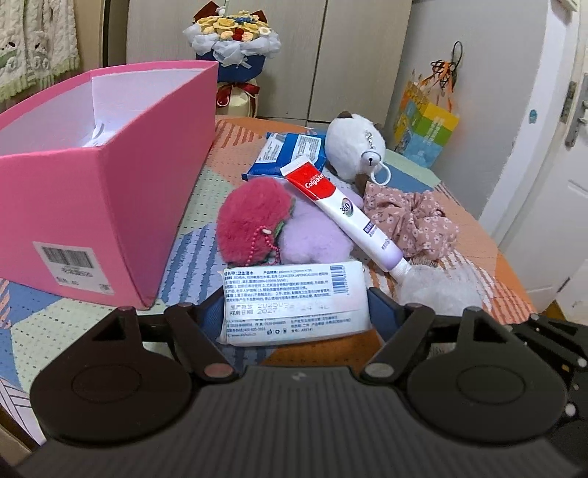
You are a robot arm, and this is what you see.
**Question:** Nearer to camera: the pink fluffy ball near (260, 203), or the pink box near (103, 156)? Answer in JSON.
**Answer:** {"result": "pink box"}

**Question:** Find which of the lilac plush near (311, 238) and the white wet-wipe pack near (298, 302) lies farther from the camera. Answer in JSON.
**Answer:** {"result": "lilac plush"}

